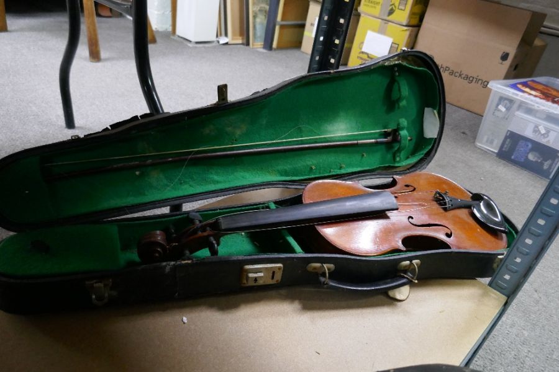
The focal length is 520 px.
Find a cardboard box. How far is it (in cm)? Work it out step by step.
Pixel: (379, 39)
Edges: (351, 48), (418, 28)
Size in the image = √((418 - 351)² + (48 - 28)²) = 70 px
Real size ≈ 25.4 cm
Distance from the camera = focal length · real size / size in the image = 520 · 25.4 / 70 = 188.7 cm
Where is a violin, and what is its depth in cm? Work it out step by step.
Pixel: (356, 219)
Edges: (140, 239), (498, 212)
Size in the image = √((498 - 140)² + (239 - 212)²) = 359 px
Real size ≈ 55.4 cm
Distance from the camera = focal length · real size / size in the image = 520 · 55.4 / 359 = 80.2 cm
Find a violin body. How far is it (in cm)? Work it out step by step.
Pixel: (405, 221)
Edges: (304, 202), (505, 235)
Size in the image = √((505 - 304)² + (235 - 202)²) = 204 px
Real size ≈ 32.6 cm
Distance from the camera = focal length · real size / size in the image = 520 · 32.6 / 204 = 83.1 cm
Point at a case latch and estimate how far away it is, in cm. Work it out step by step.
Pixel: (261, 274)
Edges: (241, 277), (282, 271)
Size in the image = √((282 - 241)² + (277 - 271)²) = 41 px
Real size ≈ 5.8 cm
Distance from the camera = focal length · real size / size in the image = 520 · 5.8 / 41 = 73.6 cm
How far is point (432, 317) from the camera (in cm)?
78.3
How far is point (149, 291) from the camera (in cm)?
68.8
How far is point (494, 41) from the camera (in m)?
1.665
